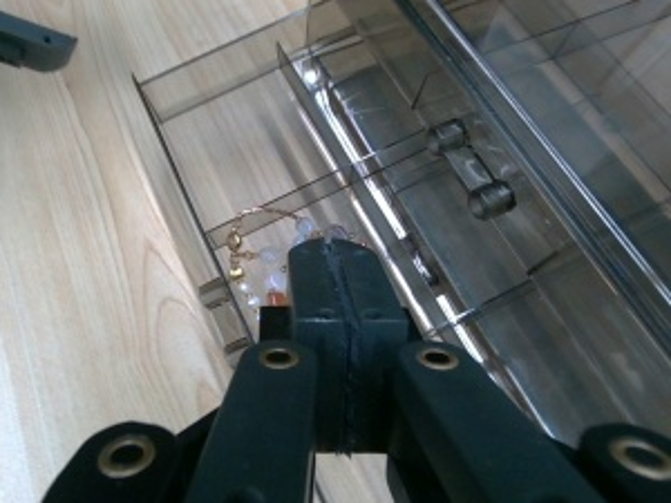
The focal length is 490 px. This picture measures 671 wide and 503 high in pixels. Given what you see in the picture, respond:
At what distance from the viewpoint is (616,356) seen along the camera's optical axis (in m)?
0.139

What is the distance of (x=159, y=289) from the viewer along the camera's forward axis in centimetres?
21.9

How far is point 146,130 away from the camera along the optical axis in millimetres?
252

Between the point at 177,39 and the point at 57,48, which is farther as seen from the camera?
the point at 177,39

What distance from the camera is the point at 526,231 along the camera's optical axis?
0.497 feet

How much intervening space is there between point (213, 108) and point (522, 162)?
0.178 metres

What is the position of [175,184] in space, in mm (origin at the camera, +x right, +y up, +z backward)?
(-82, 34, -242)

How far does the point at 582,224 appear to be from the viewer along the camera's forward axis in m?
0.132

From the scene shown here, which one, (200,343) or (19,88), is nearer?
(200,343)

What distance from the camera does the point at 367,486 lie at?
0.197 meters

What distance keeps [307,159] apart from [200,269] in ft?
0.264

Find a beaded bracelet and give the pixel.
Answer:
(260, 273)

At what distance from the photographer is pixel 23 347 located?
0.663 feet

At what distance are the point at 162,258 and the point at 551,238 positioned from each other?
0.541ft

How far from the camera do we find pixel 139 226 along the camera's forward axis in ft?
0.755

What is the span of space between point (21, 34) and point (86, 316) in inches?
4.68

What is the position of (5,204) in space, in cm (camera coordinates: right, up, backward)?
(-16.6, 2.4, -22.7)

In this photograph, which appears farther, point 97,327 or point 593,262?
point 97,327
